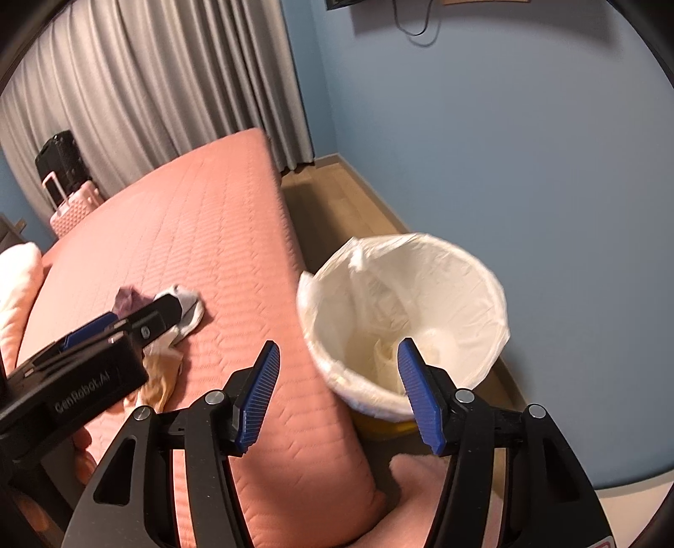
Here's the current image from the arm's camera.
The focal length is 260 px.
camera depth of the point at (319, 341): 28.5cm.
far object the point at (493, 245) vs the point at (309, 68): The point at (309, 68).
the point at (518, 397) distance from viewpoint: 59.0cm.
the point at (172, 119) depth estimate: 115.6cm.
distance between the point at (383, 206) and the point at (172, 119): 143.6cm.
the point at (146, 134) observed depth: 113.7cm.
the point at (518, 397) ↔ the point at (309, 68) distance: 193.9cm.
